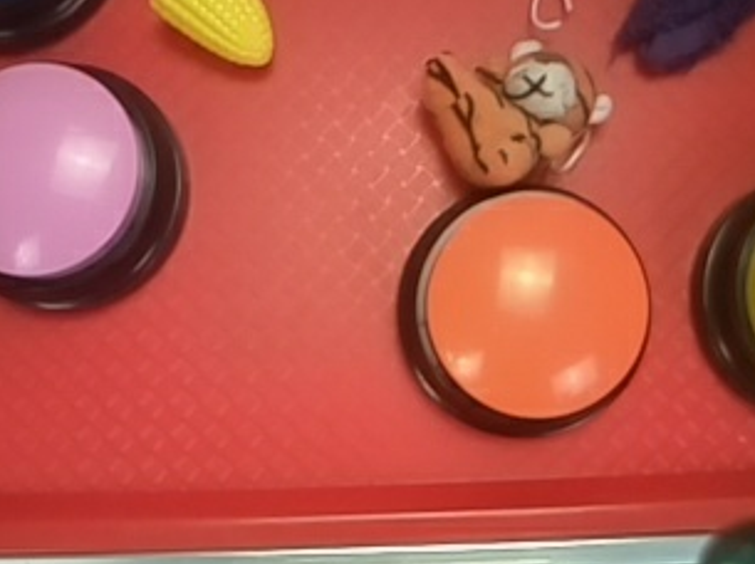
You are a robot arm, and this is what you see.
Measure the small tan plush toy located at (508,112) to the pink button located at (45,174), straight line. Measure in centimeters. Number only.

14.8

Determine the distance from the yellow toy corn located at (211,1) to the red tray located at (305,424). Measure in centimeters. Number only.

14.8

Please work out how wide the orange button located at (530,305) is. Measure in centimeters. Number only.

7.1

What's the distance from my viewpoint to the orange button located at (530,305), in centimeters? Number only.

25.8

